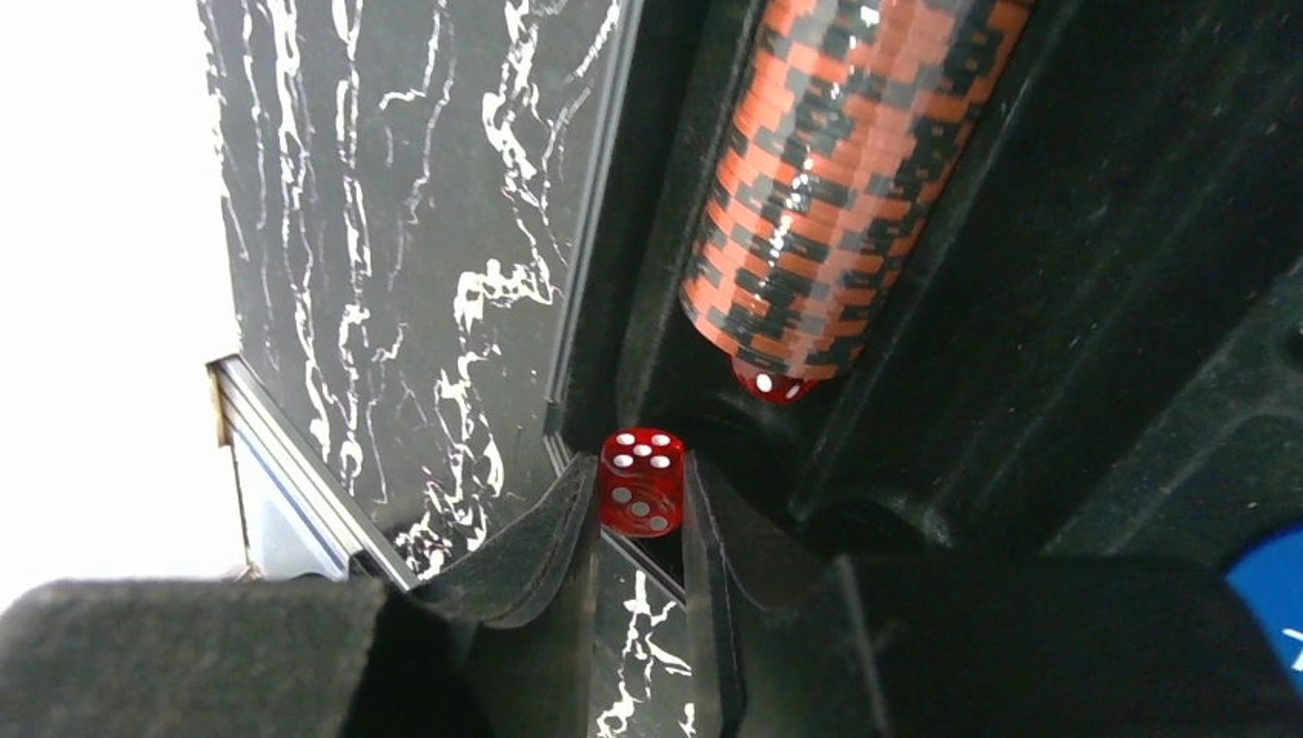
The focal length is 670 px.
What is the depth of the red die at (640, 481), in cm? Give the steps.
True size ≈ 2.3 cm
Edge pixels: (639, 536), (642, 428)
Size in pixels = √((642 − 639)² + (536 − 428)²) = 108 px
Distance from the camera = focal length × true size / size in pixels = 670 × 2.3 / 108 = 14.3 cm
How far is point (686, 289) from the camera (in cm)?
13.3
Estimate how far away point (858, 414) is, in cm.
13.6
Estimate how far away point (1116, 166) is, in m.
0.107
